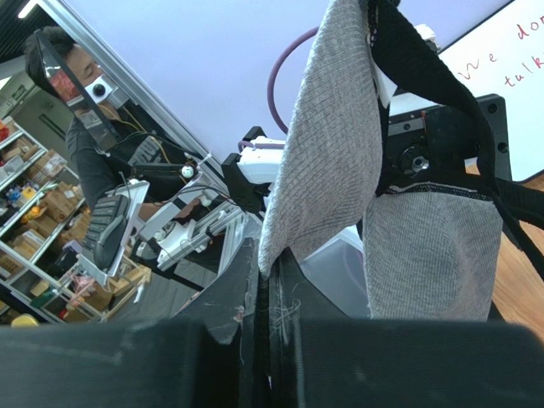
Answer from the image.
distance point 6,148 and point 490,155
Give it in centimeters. 452.4
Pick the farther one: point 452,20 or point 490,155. point 452,20
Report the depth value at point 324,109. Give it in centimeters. 14.6
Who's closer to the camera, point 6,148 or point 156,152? point 156,152
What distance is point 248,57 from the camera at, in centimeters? 77.7
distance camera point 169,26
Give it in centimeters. 75.1
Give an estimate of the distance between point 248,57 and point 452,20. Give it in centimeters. 38.5
